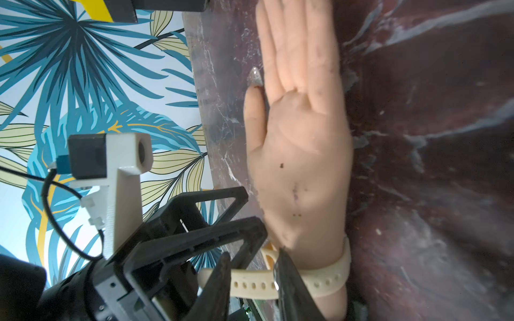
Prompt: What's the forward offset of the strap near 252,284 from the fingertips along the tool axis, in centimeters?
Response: 0.5 cm

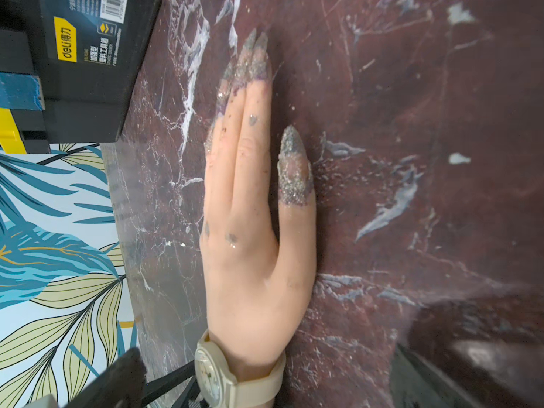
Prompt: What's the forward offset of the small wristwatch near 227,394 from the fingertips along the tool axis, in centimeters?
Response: 1.7 cm

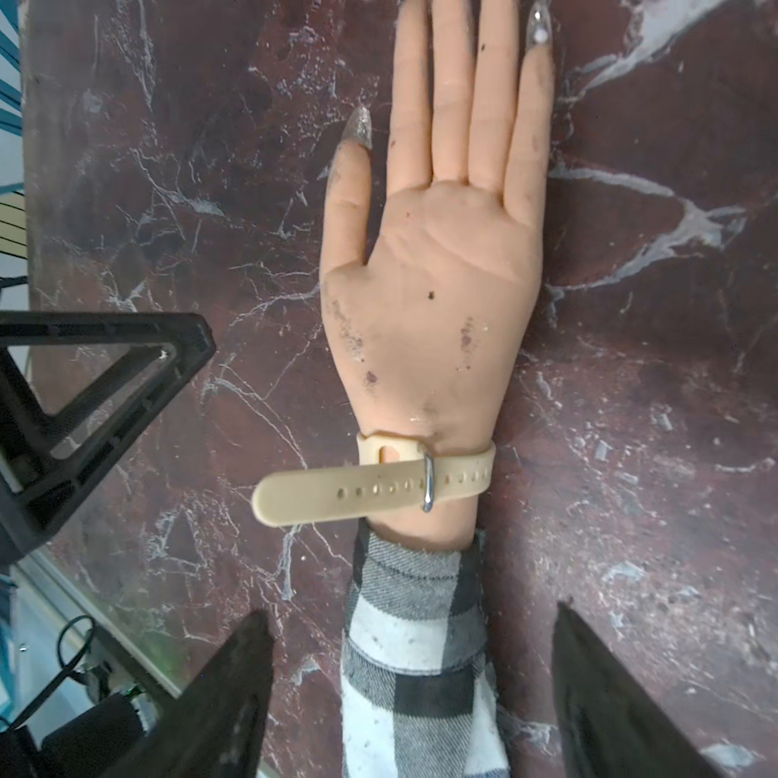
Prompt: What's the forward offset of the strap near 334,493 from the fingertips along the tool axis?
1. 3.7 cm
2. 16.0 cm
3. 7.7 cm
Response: 1. 3.7 cm

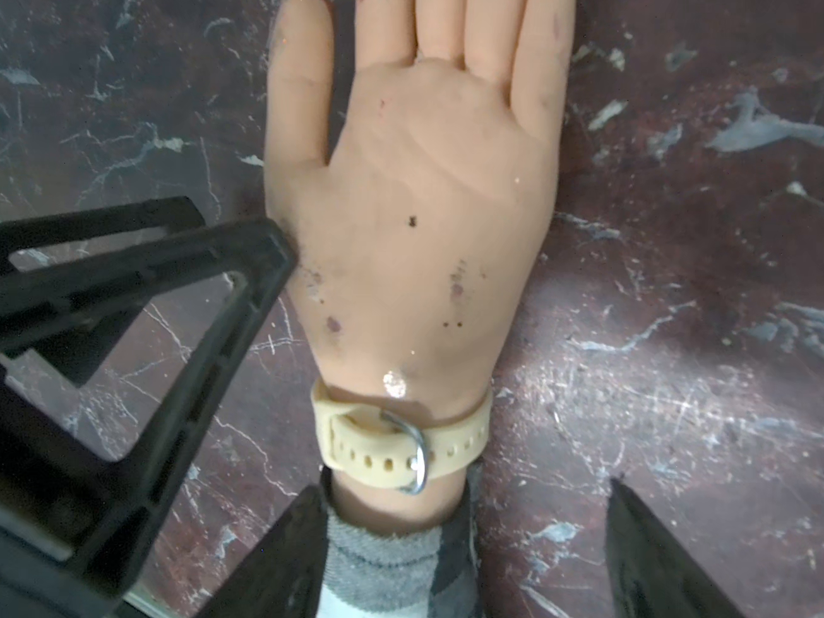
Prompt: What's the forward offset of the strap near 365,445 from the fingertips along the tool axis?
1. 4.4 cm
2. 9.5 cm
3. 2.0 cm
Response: 3. 2.0 cm

